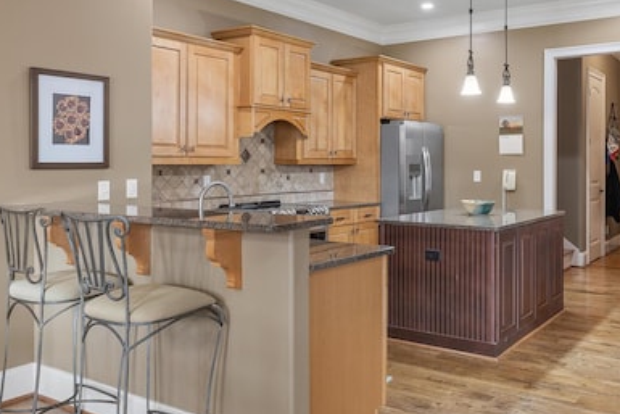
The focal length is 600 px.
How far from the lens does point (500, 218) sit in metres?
4.21

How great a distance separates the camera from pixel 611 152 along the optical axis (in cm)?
821

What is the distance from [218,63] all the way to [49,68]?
1.57 m

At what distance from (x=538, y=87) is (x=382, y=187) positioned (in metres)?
1.94

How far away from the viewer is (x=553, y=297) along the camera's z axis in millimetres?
4677

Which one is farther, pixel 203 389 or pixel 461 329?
pixel 461 329

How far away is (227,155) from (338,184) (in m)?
1.82

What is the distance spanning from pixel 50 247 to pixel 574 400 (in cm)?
295

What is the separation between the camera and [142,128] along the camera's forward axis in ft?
13.0

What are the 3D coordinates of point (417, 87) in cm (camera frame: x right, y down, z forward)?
(123, -135, 659)

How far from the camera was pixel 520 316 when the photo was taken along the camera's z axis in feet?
13.5

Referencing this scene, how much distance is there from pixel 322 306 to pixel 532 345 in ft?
7.19

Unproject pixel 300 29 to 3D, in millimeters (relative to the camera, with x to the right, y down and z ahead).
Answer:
(-88, -1788, 5981)

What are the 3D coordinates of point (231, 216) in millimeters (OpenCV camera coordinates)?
(-298, 34, 2386)

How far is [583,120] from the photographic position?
7.04 m

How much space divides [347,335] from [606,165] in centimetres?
683

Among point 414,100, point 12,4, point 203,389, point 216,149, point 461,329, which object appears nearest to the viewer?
point 203,389

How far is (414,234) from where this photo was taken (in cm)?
407

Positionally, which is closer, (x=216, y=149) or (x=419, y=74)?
(x=216, y=149)

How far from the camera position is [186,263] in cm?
274

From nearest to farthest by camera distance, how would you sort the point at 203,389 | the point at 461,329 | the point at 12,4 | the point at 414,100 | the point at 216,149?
the point at 203,389
the point at 12,4
the point at 461,329
the point at 216,149
the point at 414,100

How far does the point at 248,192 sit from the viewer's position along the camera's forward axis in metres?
5.59
